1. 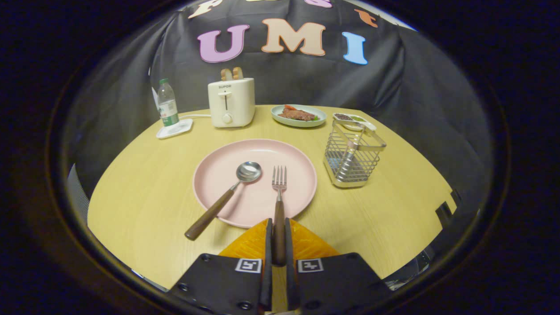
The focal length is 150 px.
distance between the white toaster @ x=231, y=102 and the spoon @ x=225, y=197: 31cm
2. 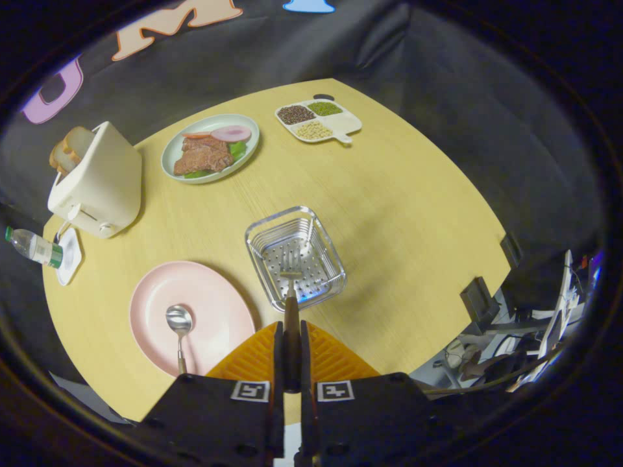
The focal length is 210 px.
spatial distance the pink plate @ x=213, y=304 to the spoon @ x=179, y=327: 7cm
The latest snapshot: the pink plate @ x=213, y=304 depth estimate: 25cm
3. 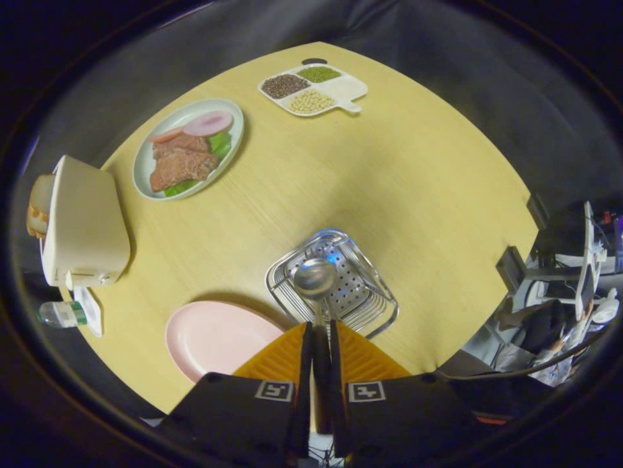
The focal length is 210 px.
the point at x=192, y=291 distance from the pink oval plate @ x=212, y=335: 7cm
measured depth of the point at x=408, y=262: 26cm
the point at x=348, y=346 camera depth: 10cm
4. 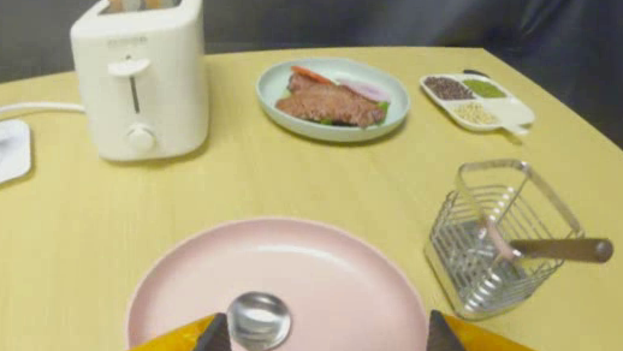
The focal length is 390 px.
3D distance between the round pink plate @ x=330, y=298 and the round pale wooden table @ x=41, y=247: 26cm
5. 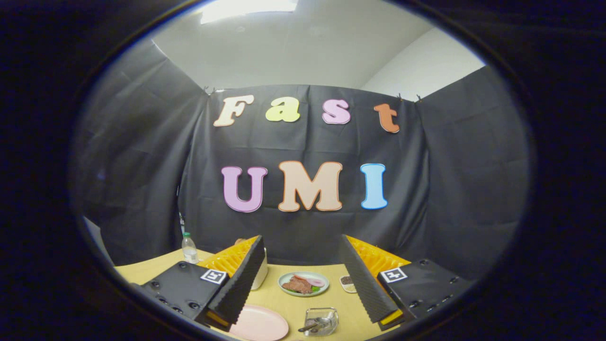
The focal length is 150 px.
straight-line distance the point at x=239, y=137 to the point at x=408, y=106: 142cm
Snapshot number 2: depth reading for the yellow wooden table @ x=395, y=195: 35cm
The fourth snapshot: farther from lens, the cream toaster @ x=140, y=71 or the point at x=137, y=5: the point at x=137, y=5
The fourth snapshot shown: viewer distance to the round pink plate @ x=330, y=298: 28cm
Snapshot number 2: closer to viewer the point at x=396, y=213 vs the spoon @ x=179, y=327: the spoon @ x=179, y=327
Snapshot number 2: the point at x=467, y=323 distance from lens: 26cm
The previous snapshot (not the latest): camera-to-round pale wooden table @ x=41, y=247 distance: 28cm
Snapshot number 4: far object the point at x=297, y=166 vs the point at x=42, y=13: the point at x=42, y=13
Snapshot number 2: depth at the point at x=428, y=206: 34cm
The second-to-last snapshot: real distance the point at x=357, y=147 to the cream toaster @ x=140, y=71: 26cm
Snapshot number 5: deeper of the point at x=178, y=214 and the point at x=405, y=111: the point at x=405, y=111
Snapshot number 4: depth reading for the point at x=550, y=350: 24cm
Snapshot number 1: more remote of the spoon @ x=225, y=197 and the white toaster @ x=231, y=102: the white toaster
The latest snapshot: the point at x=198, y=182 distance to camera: 83cm
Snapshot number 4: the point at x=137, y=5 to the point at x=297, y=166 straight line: 28cm
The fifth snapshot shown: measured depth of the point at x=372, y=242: 77cm
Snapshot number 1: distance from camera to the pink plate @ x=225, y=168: 26cm
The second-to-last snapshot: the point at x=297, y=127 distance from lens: 44cm
